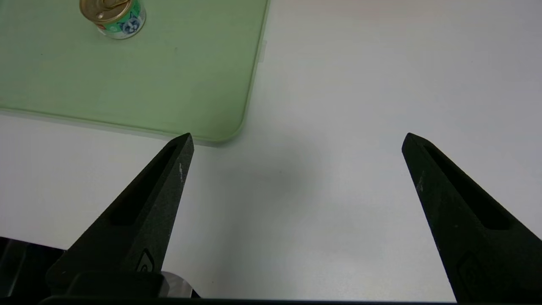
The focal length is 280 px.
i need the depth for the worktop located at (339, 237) roughly 11.2 inches
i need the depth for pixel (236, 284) roughly 11.0 inches
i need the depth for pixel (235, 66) roughly 13.0 inches
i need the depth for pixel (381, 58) roughly 12.8 inches
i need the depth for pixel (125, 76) roughly 13.3 inches
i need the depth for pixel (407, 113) roughly 12.1 inches
